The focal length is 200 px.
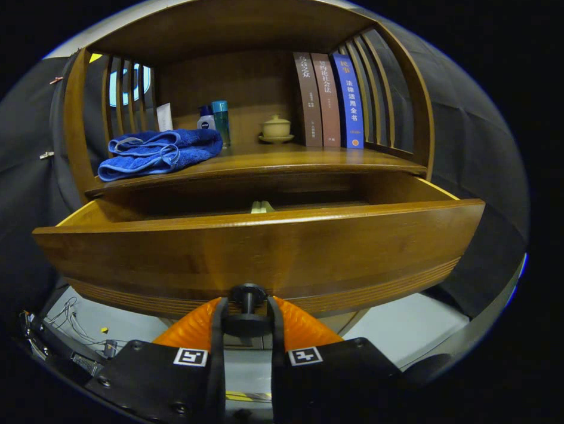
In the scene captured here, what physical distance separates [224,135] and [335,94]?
0.287 metres

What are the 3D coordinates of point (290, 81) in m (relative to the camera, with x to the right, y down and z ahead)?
(0.045, -0.422, 0.433)

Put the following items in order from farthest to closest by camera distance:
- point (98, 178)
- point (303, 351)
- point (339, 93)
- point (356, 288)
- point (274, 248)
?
point (339, 93) → point (98, 178) → point (356, 288) → point (274, 248) → point (303, 351)

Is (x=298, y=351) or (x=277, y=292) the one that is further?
(x=277, y=292)

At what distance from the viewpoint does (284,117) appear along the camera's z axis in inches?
19.28

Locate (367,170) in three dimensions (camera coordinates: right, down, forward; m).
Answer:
(0.109, -0.060, 0.226)

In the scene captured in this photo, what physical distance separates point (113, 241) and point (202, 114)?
1.497ft

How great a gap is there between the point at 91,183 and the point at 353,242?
364 millimetres

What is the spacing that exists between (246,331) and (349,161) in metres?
0.241

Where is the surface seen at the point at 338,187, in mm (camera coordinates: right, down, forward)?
(104, -51, 346)

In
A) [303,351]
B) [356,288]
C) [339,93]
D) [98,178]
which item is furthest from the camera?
[339,93]

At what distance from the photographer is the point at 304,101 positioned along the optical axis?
33.6 centimetres

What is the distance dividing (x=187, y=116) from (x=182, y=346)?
1.949 feet

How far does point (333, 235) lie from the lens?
120mm

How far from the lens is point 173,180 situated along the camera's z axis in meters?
0.205

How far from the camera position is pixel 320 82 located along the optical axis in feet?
1.023

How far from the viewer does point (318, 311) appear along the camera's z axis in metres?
0.131

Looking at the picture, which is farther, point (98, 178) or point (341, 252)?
point (98, 178)

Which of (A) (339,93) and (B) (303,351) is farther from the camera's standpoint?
(A) (339,93)

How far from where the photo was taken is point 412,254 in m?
0.140

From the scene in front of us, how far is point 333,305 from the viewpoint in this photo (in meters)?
0.135

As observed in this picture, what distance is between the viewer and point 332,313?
13.3 centimetres

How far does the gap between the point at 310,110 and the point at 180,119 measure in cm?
37.2
